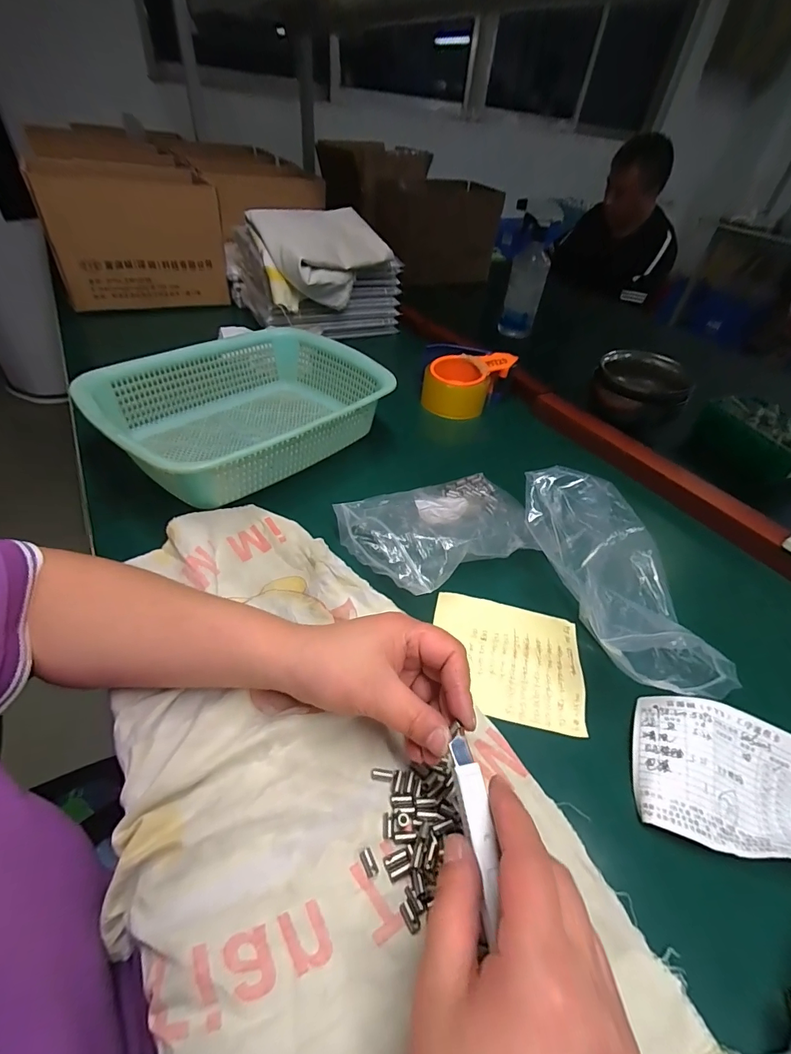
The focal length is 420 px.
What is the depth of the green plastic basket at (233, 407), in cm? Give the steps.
Opposite edges: (117, 447), (396, 379)
True span ~ 33.5 cm
Span in the image = sqrt((396 - 117)**2 + (447 - 379)**2) = 287 px
Distance = focal length * true span / span in the image = 420 * 33.5 / 287 = 49.0 cm
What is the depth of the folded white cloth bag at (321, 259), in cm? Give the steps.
Opposite edges: (252, 210), (340, 310)
True span ~ 22.8 cm
Span in the image = sqrt((340 - 252)**2 + (310 - 210)**2) = 133 px
Distance = focal length * true span / span in the image = 420 * 22.8 / 133 = 72.0 cm
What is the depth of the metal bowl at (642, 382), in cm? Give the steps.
Opposite edges: (597, 364), (690, 390)
True span ~ 14.3 cm
Span in the image = sqrt((690 - 597)**2 + (390 - 364)**2) = 97 px
Distance = focal length * true span / span in the image = 420 * 14.3 / 97 = 61.9 cm
